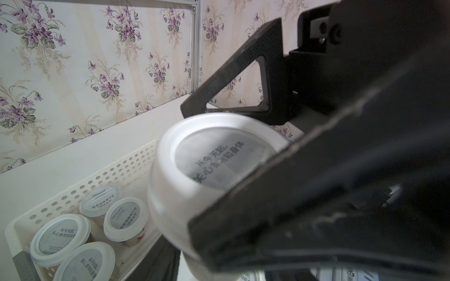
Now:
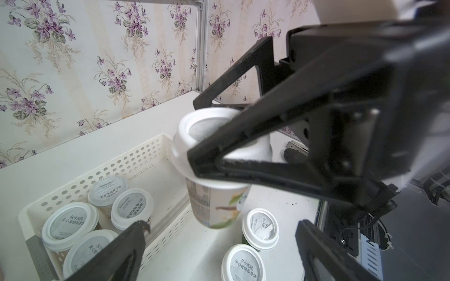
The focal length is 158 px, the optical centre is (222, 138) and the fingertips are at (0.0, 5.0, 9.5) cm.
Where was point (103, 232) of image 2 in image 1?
[96, 244]
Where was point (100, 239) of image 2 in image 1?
[92, 253]
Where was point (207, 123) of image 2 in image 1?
[201, 137]
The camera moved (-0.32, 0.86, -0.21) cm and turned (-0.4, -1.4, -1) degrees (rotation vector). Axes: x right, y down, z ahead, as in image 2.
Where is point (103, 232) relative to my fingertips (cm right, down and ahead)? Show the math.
In image 1: (96, 244)
Lens distortion: small
Without the rotation = (96, 244) rotated by (0.4, 1.4, 1) degrees = (101, 238)
Parallax in y = 238 - 232 = 6 px, too small to triangulate
Estimated depth ~ 25.5 cm
Right of the camera ~ -19.1 cm
Down from the camera ~ 14.2 cm
Offset = (right, down, depth) - fingertips = (-19.1, 14.2, 25.5) - (0.0, 5.0, 9.5) = (-19.1, 9.2, 16.0) cm
Between the fingers? no
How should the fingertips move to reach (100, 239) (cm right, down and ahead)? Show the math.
In image 1: (92, 253)
Lens distortion: small
Without the rotation = (92, 253) rotated by (0.4, 1.4, 1) degrees = (97, 247)
Parallax in y = 247 - 239 = 8 px, too small to triangulate
Estimated depth ~ 25.0 cm
Right of the camera ~ -19.3 cm
Down from the camera ~ 15.1 cm
Offset = (right, down, depth) - fingertips = (-19.3, 15.1, 25.0) - (0.0, 5.0, 9.5) = (-19.3, 10.1, 15.5) cm
Between the fingers? no
